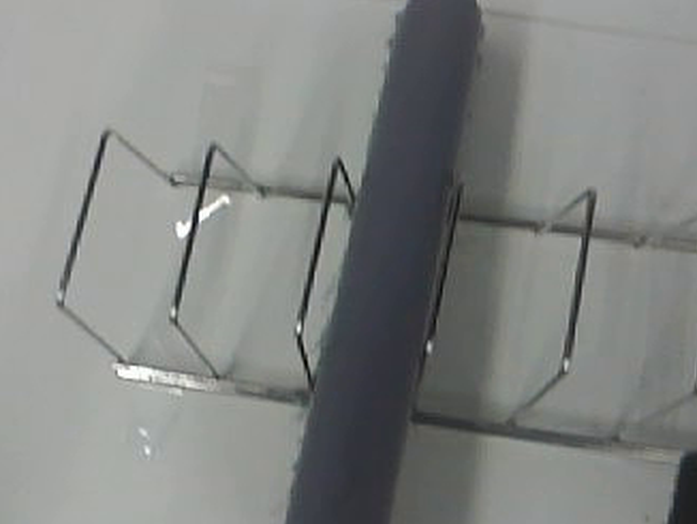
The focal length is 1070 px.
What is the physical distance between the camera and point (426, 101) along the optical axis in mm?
360

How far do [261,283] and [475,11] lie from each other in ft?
0.435

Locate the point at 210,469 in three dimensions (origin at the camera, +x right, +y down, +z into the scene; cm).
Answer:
(-5.3, 7.9, 40.6)

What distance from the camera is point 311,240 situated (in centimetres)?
42.6

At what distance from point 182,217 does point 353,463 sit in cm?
15.5

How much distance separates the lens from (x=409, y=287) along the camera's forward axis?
13.21 inches

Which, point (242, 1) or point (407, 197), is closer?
point (407, 197)

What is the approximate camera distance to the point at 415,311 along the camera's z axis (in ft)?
1.103

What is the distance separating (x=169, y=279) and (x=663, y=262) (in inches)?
7.60

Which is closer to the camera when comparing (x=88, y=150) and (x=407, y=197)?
(x=407, y=197)

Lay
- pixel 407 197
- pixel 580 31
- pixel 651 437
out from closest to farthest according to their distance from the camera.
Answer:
1. pixel 407 197
2. pixel 651 437
3. pixel 580 31

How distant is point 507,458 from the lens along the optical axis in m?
0.405

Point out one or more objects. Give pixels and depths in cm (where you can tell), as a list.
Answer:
- brush handle (370, 420): 31.9 cm
- wire rack (646, 311)

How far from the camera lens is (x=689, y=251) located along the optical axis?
421 mm

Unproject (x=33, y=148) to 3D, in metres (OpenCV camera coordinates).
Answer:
(-0.130, -0.047, 0.437)

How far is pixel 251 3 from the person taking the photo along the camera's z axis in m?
0.450

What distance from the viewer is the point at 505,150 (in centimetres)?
43.3

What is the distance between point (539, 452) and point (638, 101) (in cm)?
14.6
